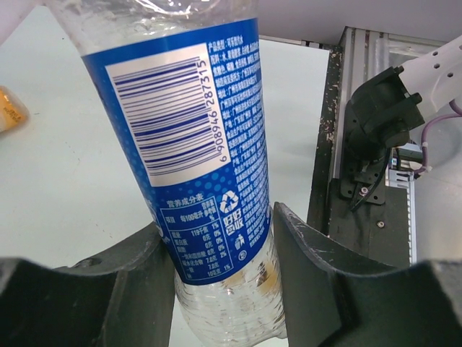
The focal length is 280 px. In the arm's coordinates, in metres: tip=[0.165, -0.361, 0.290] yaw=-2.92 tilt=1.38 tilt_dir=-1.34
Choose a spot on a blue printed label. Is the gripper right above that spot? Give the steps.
Blue printed label: at (188, 130)
Going straight down, the gripper lands at: (229, 209)
Offset right in the image: about -0.009 m
Offset up in the image: about -0.007 m, ignoring height (the point only appears above the landing spot because of the viewpoint)
Image right, in the arm's axes = (cos(yaw), sin(yaw)) = (cos(-2.92), sin(-2.92)) = (-0.976, -0.220)
Image up, in the arm's axes = (-sin(yaw), cos(yaw)) = (0.220, -0.976)
Move = offset right * image right + offset up * image up = -0.009 * (-0.976, -0.220) + (-0.007) * (0.220, -0.976) = (0.007, 0.009) m
Target = tip + move = (0.165, -0.361) + (0.007, 0.009) = (0.172, -0.352) m
Distance to move = sqrt(0.007^2 + 0.009^2) = 0.011 m
Lined up (within 0.02 m)? 0.011 < 0.02, so yes
